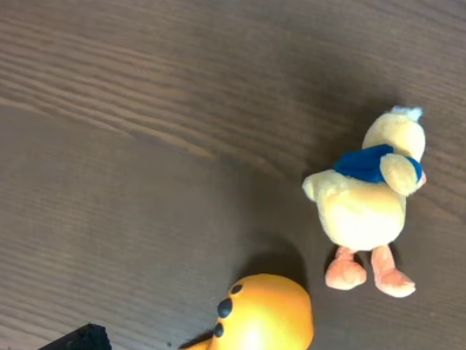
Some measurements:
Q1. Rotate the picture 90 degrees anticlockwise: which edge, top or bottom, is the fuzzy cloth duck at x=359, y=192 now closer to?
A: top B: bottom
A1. A

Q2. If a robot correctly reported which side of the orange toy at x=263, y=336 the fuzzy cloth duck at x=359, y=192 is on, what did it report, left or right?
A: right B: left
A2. A

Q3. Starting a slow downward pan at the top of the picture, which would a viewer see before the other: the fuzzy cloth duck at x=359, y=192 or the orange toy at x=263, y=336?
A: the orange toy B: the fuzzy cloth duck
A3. B

